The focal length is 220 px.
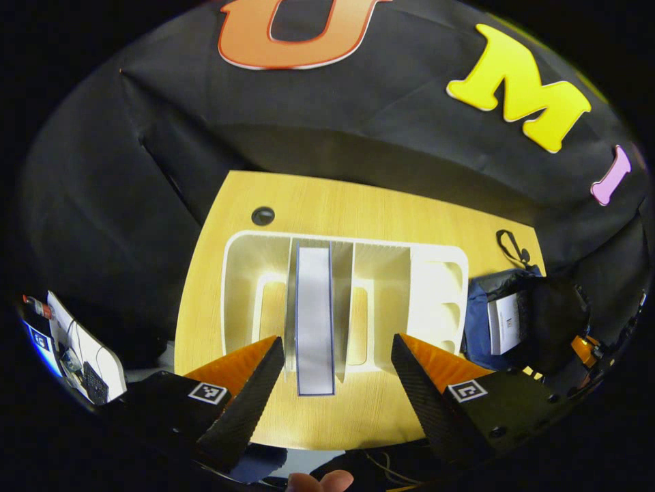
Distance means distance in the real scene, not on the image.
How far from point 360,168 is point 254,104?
0.970 feet

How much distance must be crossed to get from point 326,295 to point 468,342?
1.371ft

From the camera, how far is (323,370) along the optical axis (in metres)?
0.152

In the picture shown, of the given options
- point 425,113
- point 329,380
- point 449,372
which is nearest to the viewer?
point 449,372

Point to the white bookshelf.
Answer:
[342,301]

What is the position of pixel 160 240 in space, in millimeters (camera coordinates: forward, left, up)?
(622, 607, 21)

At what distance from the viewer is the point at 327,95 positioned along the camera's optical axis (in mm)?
298

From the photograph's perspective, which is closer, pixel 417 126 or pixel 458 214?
pixel 417 126

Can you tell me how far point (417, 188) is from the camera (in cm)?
52.7

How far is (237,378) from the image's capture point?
0.084m

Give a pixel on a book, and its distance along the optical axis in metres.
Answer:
(314, 318), 0.174 metres

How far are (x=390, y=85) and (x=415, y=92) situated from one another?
0.145 feet

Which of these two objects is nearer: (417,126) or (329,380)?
(329,380)

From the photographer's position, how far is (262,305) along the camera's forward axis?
15.44 inches

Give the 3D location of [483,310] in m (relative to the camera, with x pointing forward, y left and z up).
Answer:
(0.397, -0.364, -0.174)

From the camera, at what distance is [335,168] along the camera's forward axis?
0.498 meters

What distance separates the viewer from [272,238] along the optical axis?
27.6 centimetres

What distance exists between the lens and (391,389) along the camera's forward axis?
33.5 centimetres

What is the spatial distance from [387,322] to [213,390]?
0.310 m
